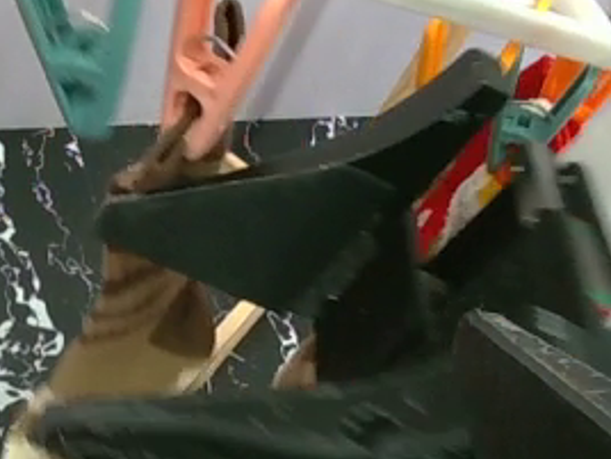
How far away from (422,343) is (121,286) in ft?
0.330

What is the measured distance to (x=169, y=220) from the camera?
0.253 meters

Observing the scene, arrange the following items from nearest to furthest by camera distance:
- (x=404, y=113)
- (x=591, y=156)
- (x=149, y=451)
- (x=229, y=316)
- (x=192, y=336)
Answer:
(x=149, y=451), (x=591, y=156), (x=404, y=113), (x=192, y=336), (x=229, y=316)

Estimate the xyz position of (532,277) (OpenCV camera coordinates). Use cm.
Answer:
(5.0, 1.1, 20.2)

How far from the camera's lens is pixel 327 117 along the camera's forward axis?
2.945ft

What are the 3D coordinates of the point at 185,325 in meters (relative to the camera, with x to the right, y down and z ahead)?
(-0.040, 0.032, 0.293)

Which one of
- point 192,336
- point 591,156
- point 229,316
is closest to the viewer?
point 591,156

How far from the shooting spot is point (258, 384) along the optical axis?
0.678 m

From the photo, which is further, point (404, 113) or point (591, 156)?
point (404, 113)

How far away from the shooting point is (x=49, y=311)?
0.644 metres

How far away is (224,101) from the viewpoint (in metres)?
0.238

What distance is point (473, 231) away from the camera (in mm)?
248

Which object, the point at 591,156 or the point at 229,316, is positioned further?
the point at 229,316

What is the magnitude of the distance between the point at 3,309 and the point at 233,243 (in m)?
0.424

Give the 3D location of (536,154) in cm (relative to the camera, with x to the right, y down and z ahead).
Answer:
(5.8, -1.9, 23.0)

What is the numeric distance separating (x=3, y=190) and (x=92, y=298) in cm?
11.7

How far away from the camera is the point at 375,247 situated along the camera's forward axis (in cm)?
26.3

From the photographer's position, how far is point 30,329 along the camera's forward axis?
2.069ft

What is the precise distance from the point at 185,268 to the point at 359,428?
9.7 cm

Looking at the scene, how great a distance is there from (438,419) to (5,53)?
0.576 meters

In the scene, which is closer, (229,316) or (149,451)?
(149,451)

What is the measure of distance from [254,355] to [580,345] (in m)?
0.526

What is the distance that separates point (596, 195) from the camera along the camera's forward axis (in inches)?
8.48
